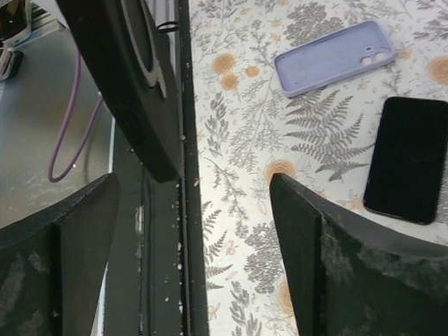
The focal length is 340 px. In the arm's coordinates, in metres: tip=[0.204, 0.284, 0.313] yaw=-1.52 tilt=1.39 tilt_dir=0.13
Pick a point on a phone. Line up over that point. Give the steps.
Phone: at (404, 179)
Where the gripper would land: (295, 272)
Offset right in the image ≈ 0.135 m
Offset up in the image ≈ 0.086 m
Image right, in the arm's axes = (cos(yaw), sin(yaw)) = (cos(-1.52), sin(-1.52)) = (0.051, -0.999)
Image up, in the arm's axes = (-sin(yaw), cos(yaw)) = (0.999, 0.051)
Move = offset right × image right + offset up × image up = 0.135 × (0.051, -0.999) + 0.086 × (0.999, 0.051) = (0.093, -0.130) m
Goal = tip + move = (0.204, 0.284) + (0.093, -0.130) = (0.297, 0.154) m
Length of the move = √(0.093² + (-0.130)²) = 0.160 m
Lined up already (within 0.02 m)? 0.160 ≥ 0.02, so no
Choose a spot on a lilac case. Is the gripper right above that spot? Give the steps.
Lilac case: at (360, 48)
Where the gripper would land: (295, 272)
Offset right in the image ≈ 0.131 m
Offset up in the image ≈ 0.279 m
Image right, in the arm's axes = (cos(yaw), sin(yaw)) = (cos(-1.52), sin(-1.52)) = (0.051, -0.999)
Image up, in the arm's axes = (-sin(yaw), cos(yaw)) = (0.999, 0.051)
Move = offset right × image right + offset up × image up = 0.131 × (0.051, -0.999) + 0.279 × (0.999, 0.051) = (0.285, -0.117) m
Goal = tip + move = (0.204, 0.284) + (0.285, -0.117) = (0.489, 0.167) m
Length of the move = √(0.285² + (-0.117)²) = 0.308 m
Lined up (within 0.02 m)? 0.308 ≥ 0.02, so no
